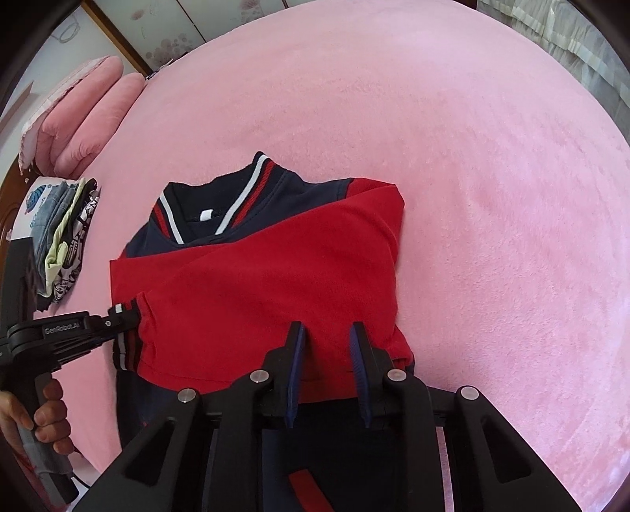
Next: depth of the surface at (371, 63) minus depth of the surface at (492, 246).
0.097m
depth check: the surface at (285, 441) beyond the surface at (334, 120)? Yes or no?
No
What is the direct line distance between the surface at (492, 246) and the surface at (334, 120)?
0.169m
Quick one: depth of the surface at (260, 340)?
0.128m
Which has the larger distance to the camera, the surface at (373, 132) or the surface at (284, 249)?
The surface at (373, 132)
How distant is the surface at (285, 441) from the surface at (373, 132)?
0.229m
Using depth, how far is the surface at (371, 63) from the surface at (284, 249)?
0.271m
